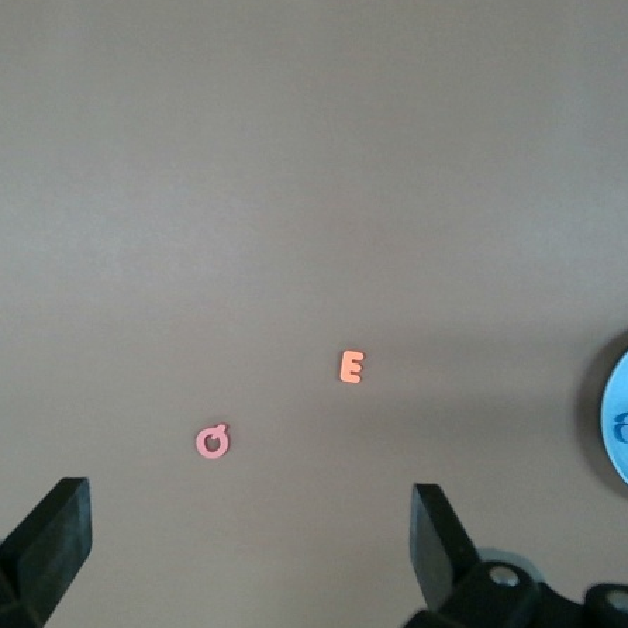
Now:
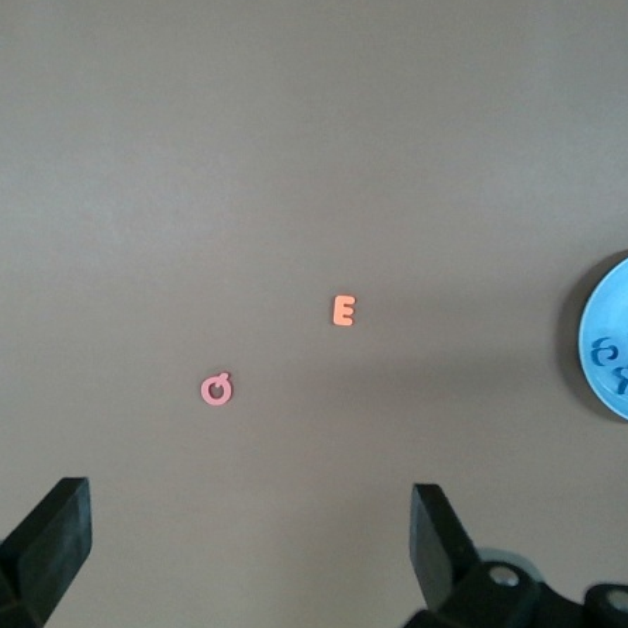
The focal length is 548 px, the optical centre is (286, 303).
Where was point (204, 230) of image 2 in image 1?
[211, 273]
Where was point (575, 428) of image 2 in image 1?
[594, 508]
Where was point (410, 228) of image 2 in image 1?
[426, 284]
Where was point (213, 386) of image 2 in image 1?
[209, 438]
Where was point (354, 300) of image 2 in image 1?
[362, 356]
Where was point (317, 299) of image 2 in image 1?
[324, 353]
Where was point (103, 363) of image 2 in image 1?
[96, 406]
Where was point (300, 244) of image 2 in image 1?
[310, 294]
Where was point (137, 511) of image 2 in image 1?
[119, 566]
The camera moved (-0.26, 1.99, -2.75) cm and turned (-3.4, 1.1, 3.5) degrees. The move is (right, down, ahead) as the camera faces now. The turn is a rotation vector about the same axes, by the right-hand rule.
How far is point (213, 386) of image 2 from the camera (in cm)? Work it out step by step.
Same point in image 1: (209, 438)
Lens distortion: small
Corrected for the turn = (209, 438) rotated by (3.4, -1.1, -3.5) degrees = (207, 409)
Disparity in y = 409 - 386 = 23 px
Pixels from centre = 409 - 303 = 106 px
Depth = (focal length × move down - pixels from centre × move ahead) / disparity = (548 × 1.99 - 106 × (-2.75)) / 23 = (1090.52 - (-291.5)) / 23 = 1382.02 / 23 = 60.1 cm
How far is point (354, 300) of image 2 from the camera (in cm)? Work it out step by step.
Same point in image 1: (362, 356)
Lens distortion: small
Corrected for the turn = (362, 356) rotated by (3.4, -1.1, -3.5) degrees = (353, 319)
Disparity in y = 319 - 300 = 19 px
Pixels from centre = 319 - 303 = 16 px
Depth = (focal length × move down - pixels from centre × move ahead) / disparity = (548 × 1.99 - 16 × (-2.75)) / 19 = (1090.52 - (-44)) / 19 = 1134.52 / 19 = 59.7 cm
